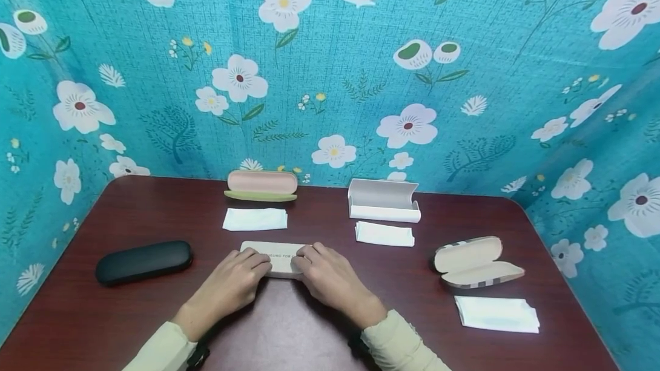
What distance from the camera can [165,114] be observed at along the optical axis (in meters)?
0.52

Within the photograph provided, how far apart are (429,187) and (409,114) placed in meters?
0.25

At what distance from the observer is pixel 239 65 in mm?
460

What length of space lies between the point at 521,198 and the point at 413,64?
534 mm

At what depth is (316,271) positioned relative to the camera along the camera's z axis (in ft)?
1.44

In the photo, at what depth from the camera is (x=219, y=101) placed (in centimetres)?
50.4

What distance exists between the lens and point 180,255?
50.1 cm

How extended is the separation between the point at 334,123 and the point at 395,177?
23.1 cm

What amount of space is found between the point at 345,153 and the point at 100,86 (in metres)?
0.48

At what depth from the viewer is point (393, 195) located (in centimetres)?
70.8

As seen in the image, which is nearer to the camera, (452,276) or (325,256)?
(325,256)

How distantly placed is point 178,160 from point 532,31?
67.4 centimetres

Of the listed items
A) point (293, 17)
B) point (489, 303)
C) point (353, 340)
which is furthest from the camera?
point (489, 303)

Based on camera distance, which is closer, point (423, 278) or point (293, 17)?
point (293, 17)

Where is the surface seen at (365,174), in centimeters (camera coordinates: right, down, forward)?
(8.2, -2.8, 68.1)

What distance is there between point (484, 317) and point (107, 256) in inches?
26.88

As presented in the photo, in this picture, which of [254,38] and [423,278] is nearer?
[254,38]

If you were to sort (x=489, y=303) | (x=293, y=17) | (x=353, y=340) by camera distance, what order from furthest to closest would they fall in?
(x=489, y=303) > (x=353, y=340) > (x=293, y=17)

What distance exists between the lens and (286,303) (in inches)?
19.76

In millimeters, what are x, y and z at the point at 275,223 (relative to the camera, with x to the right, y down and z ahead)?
(-118, 91, 608)

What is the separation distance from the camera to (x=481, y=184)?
0.72 metres

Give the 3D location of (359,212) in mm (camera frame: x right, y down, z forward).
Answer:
(63, 65, 631)

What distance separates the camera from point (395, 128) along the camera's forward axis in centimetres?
58.2
